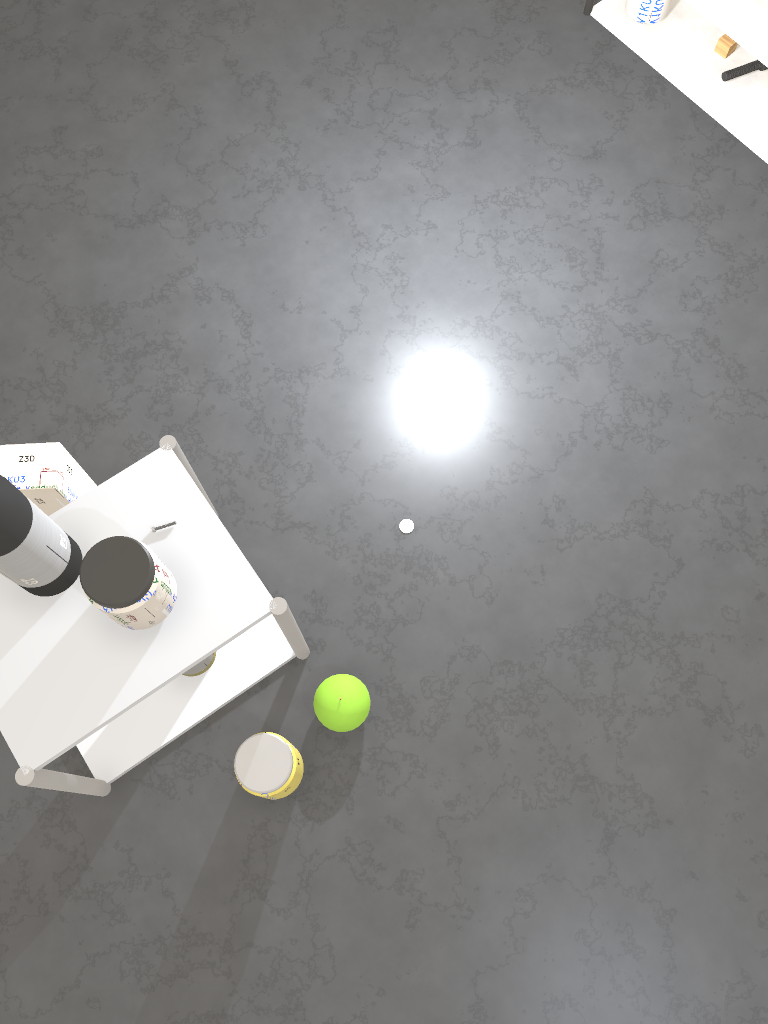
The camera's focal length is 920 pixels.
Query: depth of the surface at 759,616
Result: 1.28 m
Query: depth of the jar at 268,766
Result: 1.11 m
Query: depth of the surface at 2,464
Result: 1.20 m
